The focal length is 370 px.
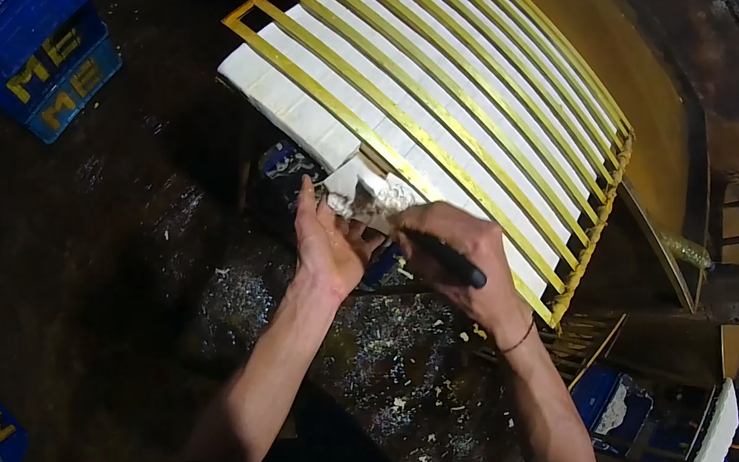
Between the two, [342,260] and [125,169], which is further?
[125,169]

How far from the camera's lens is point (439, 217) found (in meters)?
0.300

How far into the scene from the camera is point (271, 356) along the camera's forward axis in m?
0.330

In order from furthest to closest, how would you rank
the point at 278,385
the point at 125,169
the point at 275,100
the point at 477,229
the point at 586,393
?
the point at 586,393 → the point at 125,169 → the point at 275,100 → the point at 278,385 → the point at 477,229

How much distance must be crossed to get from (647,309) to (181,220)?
5.410ft

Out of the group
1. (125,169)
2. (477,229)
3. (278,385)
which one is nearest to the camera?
(477,229)

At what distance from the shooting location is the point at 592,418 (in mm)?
1243

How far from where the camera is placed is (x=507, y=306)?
30.4 cm

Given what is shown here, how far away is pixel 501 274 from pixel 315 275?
0.178m

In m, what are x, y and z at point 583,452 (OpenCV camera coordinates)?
(0.223, 0.223, 0.280)

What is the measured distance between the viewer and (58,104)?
934 mm

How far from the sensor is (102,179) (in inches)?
43.37

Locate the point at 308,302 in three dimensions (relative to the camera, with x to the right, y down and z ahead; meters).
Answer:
(-0.060, 0.070, 0.354)

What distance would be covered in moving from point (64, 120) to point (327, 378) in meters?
1.473

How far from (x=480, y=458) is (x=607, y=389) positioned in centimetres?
67.9

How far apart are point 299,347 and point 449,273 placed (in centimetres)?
16.1

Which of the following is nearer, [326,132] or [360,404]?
[326,132]

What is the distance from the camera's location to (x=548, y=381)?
30.0 centimetres

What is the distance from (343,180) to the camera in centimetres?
40.2

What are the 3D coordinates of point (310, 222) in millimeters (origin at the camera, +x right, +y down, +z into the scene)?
(-60, -9, 378)

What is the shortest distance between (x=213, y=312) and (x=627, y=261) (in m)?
1.391

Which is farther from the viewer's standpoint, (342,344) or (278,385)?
(342,344)

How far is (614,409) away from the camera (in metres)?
1.344
